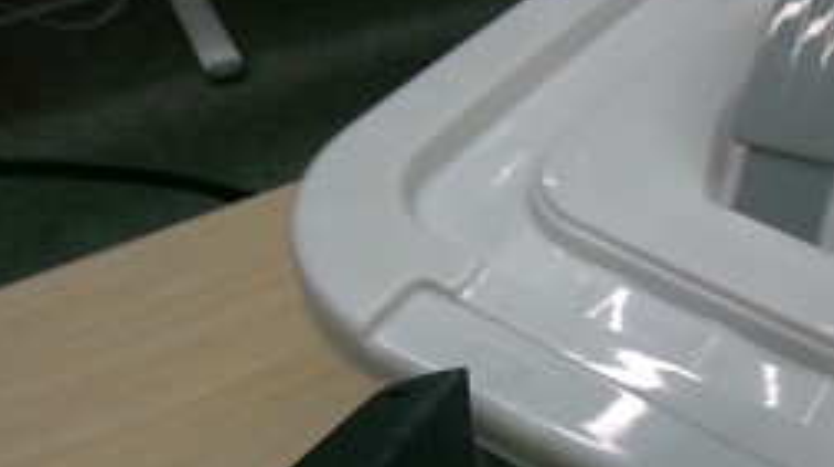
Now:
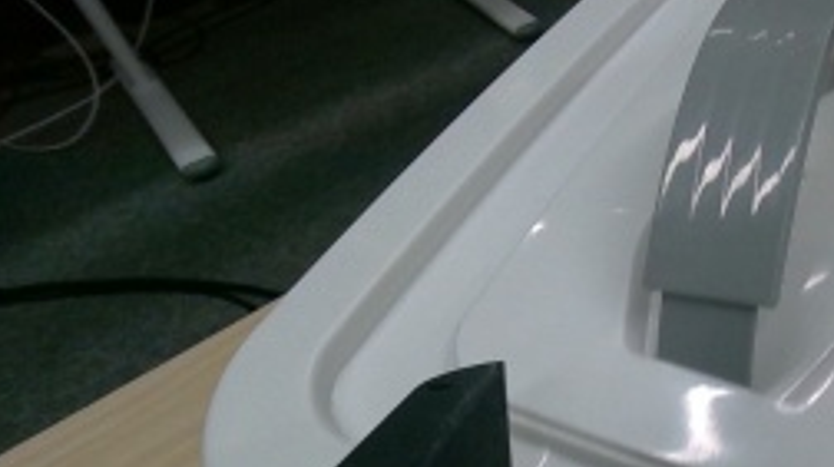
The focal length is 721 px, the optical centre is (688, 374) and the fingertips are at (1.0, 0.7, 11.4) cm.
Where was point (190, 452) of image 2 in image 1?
[213, 302]
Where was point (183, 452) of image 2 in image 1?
[207, 303]
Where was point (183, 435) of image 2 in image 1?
[206, 287]
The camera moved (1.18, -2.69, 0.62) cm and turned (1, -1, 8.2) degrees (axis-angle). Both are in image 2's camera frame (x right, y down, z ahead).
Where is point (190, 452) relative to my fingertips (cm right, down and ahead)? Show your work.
In image 1: (213, 302)
Lens distortion: small
Corrected for the turn = (213, 302) rotated by (-1, 1, -8.2) degrees = (227, 382)
Shift in y = 382 − 452 = -70 px
Pixels from centre = 382 − 374 = 8 px
Depth = (focal length × move down − pixels from centre × move ahead) ÷ shift = (721 × (-2.69) − 8 × 0.62) ÷ (-70) = (-1939.49 − 4.96) ÷ (-70) = -1944.45 ÷ (-70) = 27.8 cm
Right of the camera ≈ -19.5 cm
Down from the camera ≈ 3.0 cm
Offset = (right, down, depth) − fingertips = (-19.5, 3.0, 27.8) − (1.0, 0.7, 11.4) = (-20.5, 2.3, 16.4) cm
Would closing now pinch that exact spot? no
